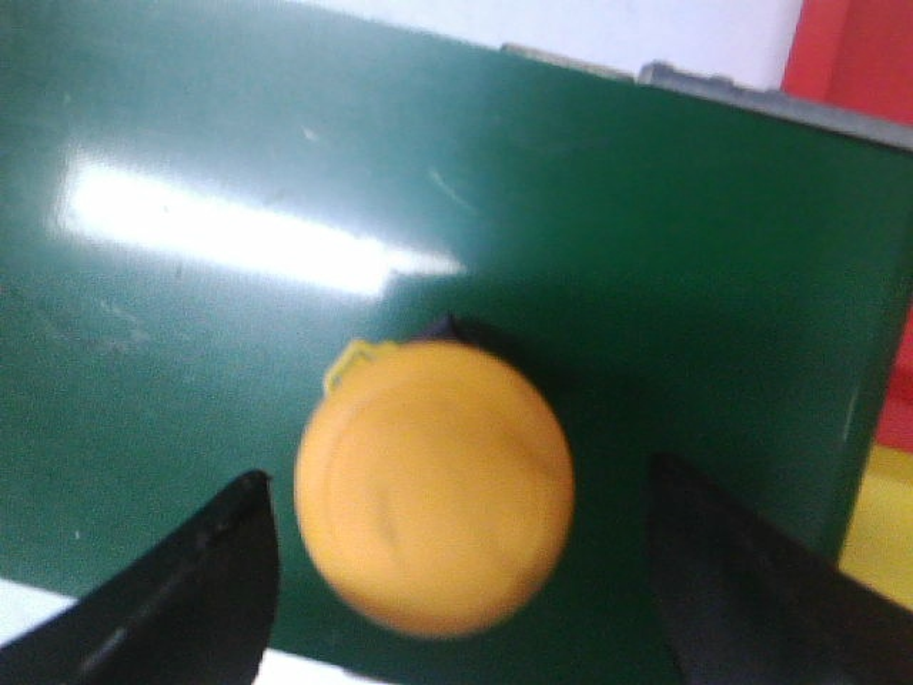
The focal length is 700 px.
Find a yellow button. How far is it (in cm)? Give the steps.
Position in the image: (435, 487)
Edges: (434, 340), (434, 637)
Size in the image = 637 - 340 = 297 px
Real size ≈ 4.2 cm
Depth = focal length · real size / size in the image = 700 · 4.2 / 297 = 9.9 cm
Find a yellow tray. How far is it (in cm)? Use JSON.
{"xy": [878, 535], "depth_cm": 23.4}
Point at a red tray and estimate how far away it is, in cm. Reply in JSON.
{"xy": [856, 59], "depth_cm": 22.9}
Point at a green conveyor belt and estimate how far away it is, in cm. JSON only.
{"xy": [216, 171], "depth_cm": 16.7}
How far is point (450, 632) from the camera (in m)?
0.097
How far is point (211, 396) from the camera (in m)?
0.169
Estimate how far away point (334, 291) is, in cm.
16.7
